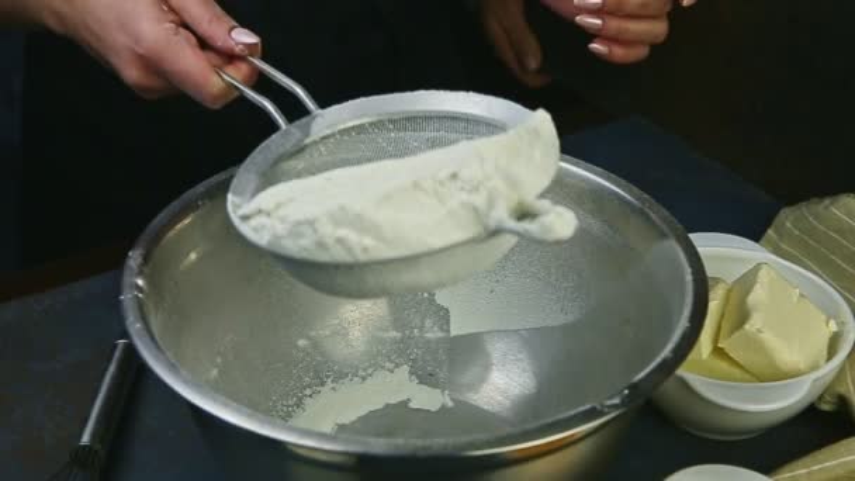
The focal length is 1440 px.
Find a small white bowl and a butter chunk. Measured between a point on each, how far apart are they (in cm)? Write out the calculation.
Small white bowl: pixel (754, 397), depth: about 80.8 cm
Butter chunk: pixel (774, 326), depth: about 80.8 cm
Difference across the image: about 4.1 cm
Depth difference = 80.8 - 80.8 = 0.0 cm
Straight-line distance = sqrt(difference across the image^2 + depth difference^2) = sqrt(4.1^2 + 0.0^2) = 4.1 cm
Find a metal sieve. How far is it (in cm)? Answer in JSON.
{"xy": [373, 145], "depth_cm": 82.5}
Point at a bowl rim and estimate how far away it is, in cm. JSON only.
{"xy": [432, 446], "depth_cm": 64.5}
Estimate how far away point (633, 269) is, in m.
0.80
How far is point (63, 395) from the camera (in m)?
0.87
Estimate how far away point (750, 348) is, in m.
0.81
